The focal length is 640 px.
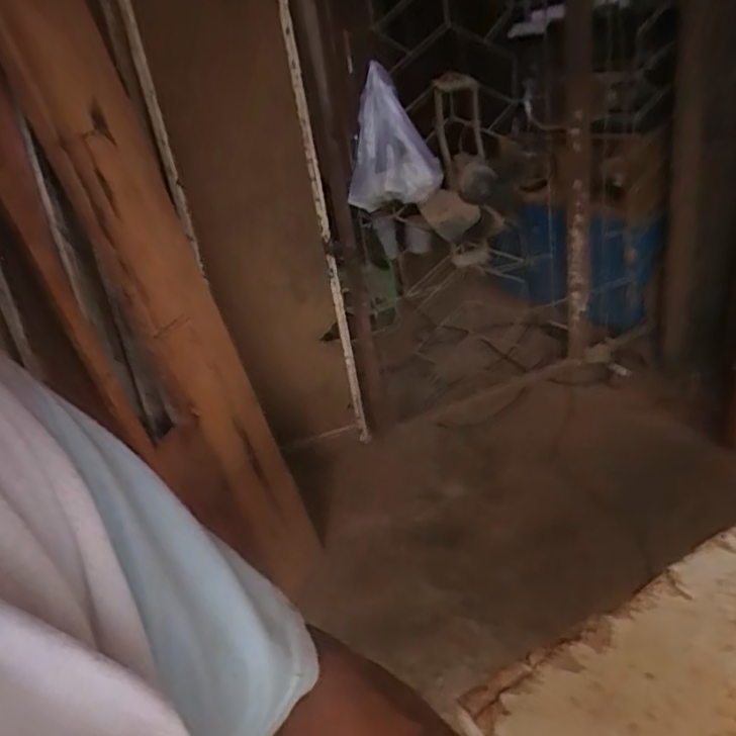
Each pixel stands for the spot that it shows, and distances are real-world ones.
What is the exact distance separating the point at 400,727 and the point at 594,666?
28.6 cm

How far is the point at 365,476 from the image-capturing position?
209.3cm

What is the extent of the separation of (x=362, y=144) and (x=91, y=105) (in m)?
0.726

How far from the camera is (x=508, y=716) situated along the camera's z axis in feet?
1.598

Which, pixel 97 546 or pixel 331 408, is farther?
pixel 331 408

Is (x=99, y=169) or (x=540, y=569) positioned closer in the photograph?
(x=99, y=169)

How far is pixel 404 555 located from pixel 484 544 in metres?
0.242

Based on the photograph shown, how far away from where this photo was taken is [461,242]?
1986mm

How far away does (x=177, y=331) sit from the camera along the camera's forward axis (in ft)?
4.825

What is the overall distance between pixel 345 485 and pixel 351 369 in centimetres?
38.0

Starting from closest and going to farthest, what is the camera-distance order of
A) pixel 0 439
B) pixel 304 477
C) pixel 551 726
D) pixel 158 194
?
pixel 0 439 < pixel 551 726 < pixel 158 194 < pixel 304 477

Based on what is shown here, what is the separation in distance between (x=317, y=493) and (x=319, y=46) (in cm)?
131.8

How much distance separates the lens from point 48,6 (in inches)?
46.46

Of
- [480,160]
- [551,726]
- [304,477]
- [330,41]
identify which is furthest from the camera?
[304,477]

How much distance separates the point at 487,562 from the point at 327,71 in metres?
1.434

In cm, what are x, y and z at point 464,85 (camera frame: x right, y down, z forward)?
(27.2, -79.6, 180.1)

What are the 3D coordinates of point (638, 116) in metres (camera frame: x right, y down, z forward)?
(0.950, -0.882, 2.246)

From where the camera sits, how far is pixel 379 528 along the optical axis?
79.35 inches

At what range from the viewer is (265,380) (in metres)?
2.113

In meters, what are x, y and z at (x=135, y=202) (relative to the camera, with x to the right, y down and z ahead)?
(-0.502, -0.358, 1.384)

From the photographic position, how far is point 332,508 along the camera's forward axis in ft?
6.769

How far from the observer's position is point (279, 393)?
6.919 feet

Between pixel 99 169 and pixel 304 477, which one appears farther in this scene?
pixel 304 477
